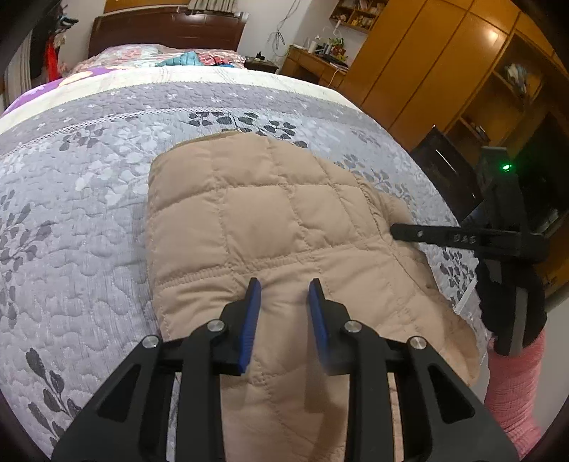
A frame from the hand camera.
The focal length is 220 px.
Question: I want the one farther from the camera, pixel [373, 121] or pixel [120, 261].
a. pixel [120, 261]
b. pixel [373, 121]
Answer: b.

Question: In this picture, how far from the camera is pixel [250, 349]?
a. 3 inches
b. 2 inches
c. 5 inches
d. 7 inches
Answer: a.

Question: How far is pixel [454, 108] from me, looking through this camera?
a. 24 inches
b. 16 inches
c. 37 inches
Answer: c.

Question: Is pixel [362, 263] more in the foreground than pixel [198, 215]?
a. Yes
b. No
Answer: b.

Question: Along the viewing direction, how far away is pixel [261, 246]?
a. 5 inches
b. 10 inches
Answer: a.

